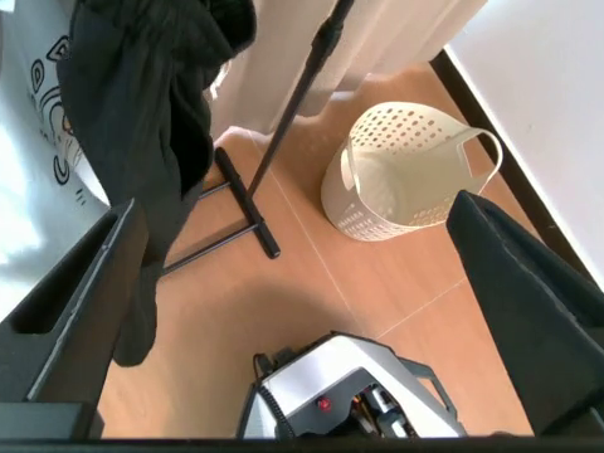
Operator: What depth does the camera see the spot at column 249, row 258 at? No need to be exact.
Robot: Approx. 130 centimetres.
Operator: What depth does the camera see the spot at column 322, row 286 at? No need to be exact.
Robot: Approx. 133 centimetres.
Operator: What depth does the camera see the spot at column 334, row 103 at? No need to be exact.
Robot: Approx. 151 centimetres.
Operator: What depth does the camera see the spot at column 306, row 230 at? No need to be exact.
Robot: Approx. 137 centimetres.
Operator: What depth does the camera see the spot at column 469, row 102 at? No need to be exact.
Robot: Approx. 157 centimetres.
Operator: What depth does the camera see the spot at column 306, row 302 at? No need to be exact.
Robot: Approx. 131 centimetres.
